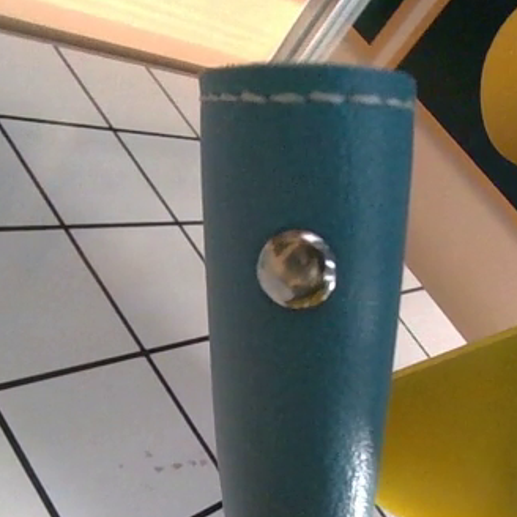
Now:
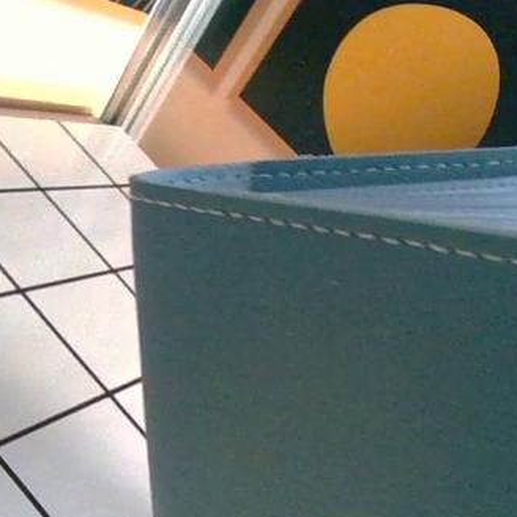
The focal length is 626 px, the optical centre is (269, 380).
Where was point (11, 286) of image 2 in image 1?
[171, 218]
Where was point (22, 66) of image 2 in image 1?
[194, 30]
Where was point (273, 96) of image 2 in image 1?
[430, 72]
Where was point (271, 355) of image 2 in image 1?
moved
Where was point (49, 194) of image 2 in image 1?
hidden
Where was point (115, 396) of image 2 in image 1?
hidden
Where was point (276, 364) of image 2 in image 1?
moved
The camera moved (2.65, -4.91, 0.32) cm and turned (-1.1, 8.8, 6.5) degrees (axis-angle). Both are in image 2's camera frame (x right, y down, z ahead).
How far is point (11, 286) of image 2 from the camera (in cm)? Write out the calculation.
In image 1: (171, 218)
Lens distortion: small
Corrected for the turn = (171, 218) rotated by (1.1, -8.8, -6.5) degrees = (49, 217)
Disparity in y = 217 - 286 = -69 px
Pixels from centre = 217 - 380 = -163 px
Depth = (focal length × move down - pixels from centre × move ahead) / disparity = (626 × (-4.91) - (-163) × 0.32) / (-69) = (-3073.66 - (-52.16)) / (-69) = -3021.5 / (-69) = 43.8 cm
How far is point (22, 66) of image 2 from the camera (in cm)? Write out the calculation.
In image 1: (194, 30)
Lens distortion: small
Corrected for the turn = (194, 30) rotated by (1.1, -8.8, -6.5) degrees = (50, 18)
Disparity in y = 18 - 66 = -48 px
Pixels from centre = 18 - 380 = -362 px
Depth = (focal length × move down - pixels from centre × move ahead) / disparity = (626 × (-4.91) - (-362) × 0.32) / (-48) = (-3073.66 - (-115.84)) / (-48) = -2957.82 / (-48) = 61.6 cm
